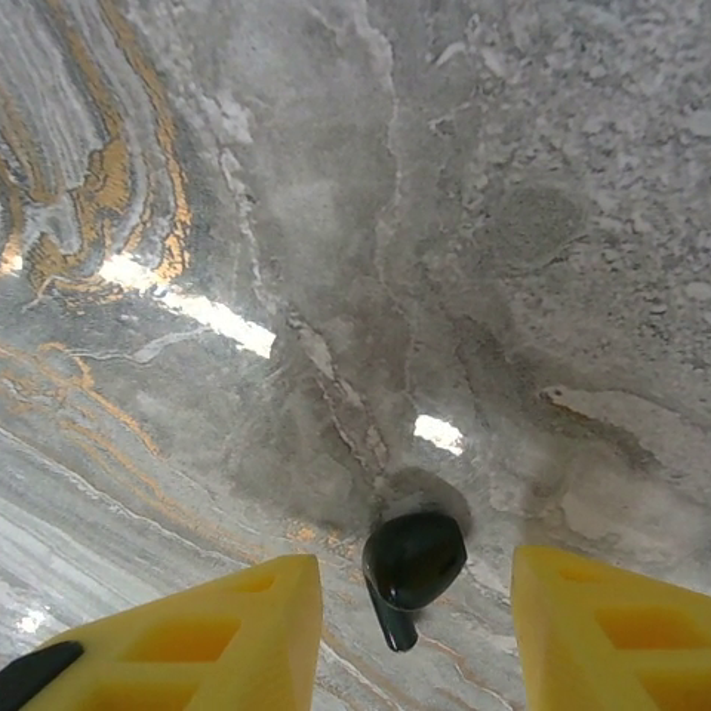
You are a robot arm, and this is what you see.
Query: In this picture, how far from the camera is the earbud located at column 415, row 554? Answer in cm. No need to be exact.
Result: Approx. 9 centimetres.
